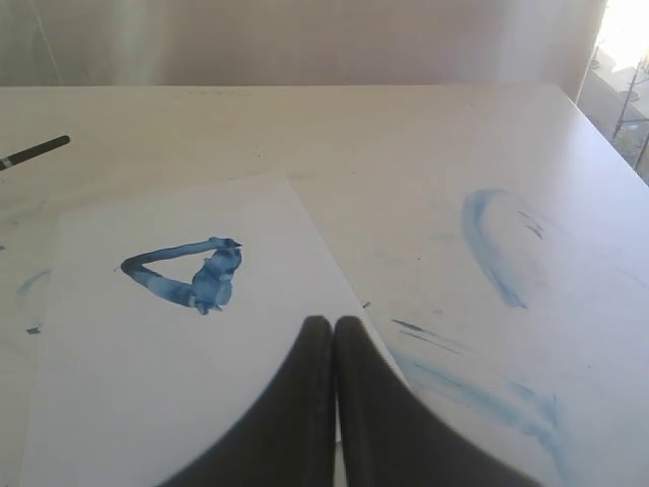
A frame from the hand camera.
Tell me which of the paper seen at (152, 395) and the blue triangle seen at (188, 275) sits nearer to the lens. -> The paper sits closer.
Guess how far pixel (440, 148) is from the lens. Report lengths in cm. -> Pixel (440, 148) sits about 54.6 cm away.
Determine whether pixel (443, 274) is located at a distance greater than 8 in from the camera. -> Yes.
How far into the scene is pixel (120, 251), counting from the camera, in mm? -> That's 411 mm.
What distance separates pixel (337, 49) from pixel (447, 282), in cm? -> Approximately 50.0 cm.
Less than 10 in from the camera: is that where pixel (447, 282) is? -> No.
